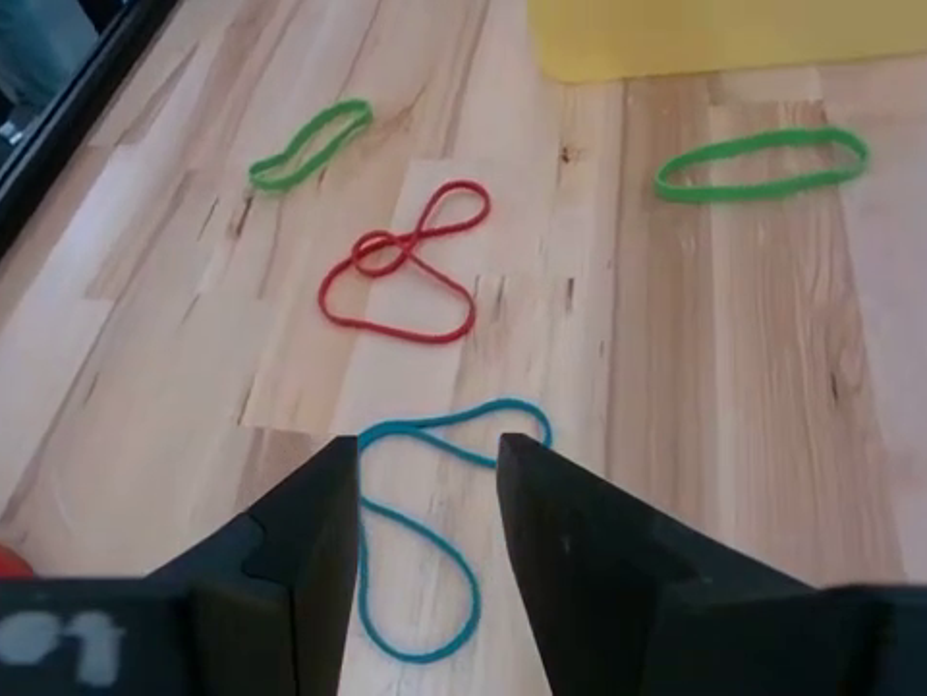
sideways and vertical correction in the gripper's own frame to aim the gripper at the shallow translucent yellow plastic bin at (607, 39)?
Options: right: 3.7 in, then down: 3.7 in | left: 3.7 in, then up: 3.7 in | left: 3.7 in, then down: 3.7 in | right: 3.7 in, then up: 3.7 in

right: 3.7 in, then up: 3.7 in

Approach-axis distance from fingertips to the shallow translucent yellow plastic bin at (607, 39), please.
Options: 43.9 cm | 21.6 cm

21.6 cm

